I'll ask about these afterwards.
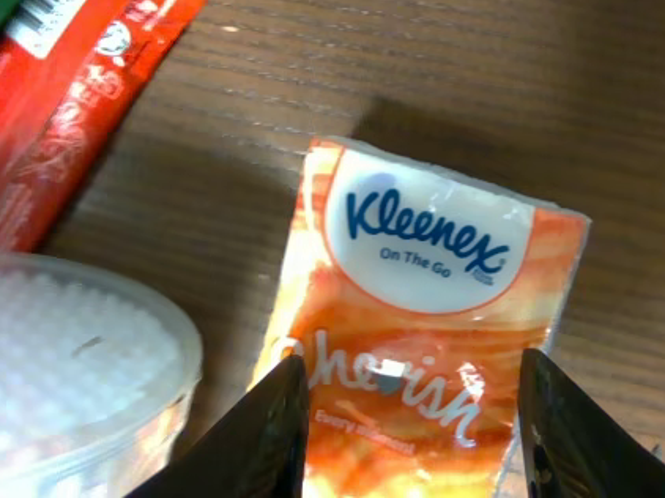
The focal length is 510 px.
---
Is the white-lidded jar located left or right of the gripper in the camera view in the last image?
Left.

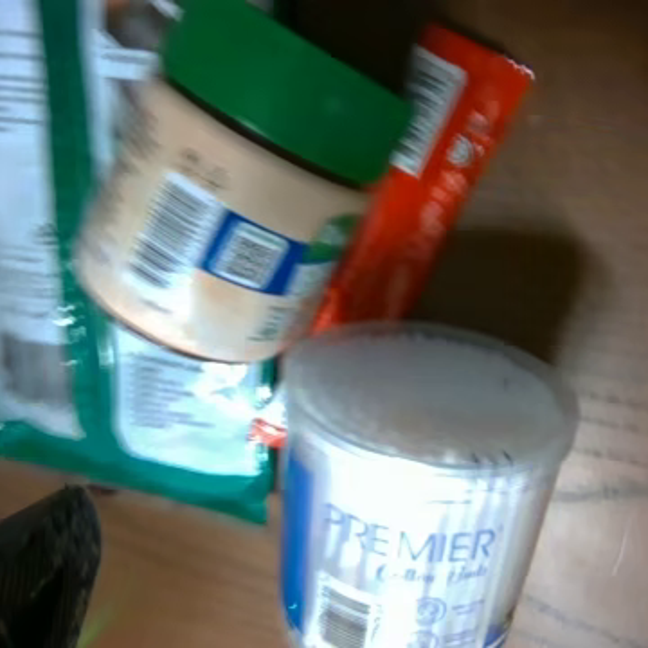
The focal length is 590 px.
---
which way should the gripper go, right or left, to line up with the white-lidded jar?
Right.

